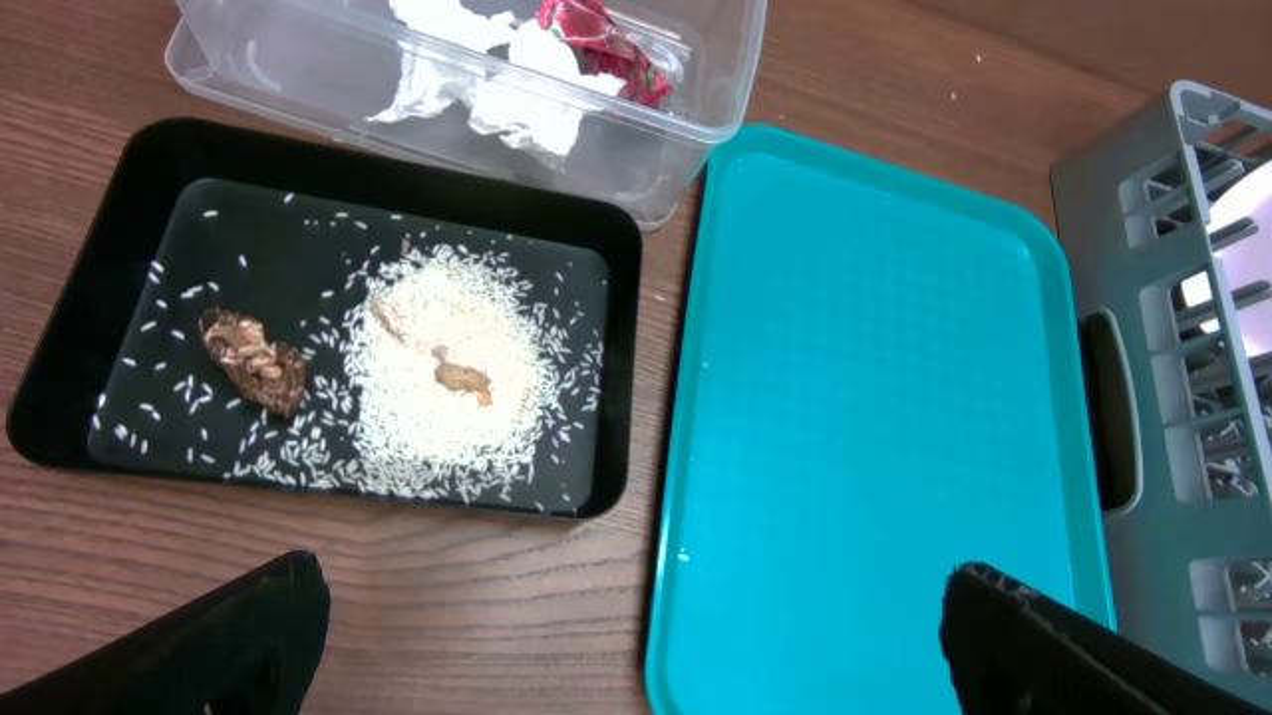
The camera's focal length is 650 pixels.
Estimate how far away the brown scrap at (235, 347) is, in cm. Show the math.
Real size ≈ 6.4 cm
Edges: (200, 321), (301, 395)
Size in pixels = sqrt((301 - 200)^2 + (395 - 321)^2) = 125 px
Distance = focal length * real size / size in pixels = 650 * 6.4 / 125 = 33.3 cm
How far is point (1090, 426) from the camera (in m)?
0.457
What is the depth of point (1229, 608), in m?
0.369
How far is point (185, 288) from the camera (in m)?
0.337
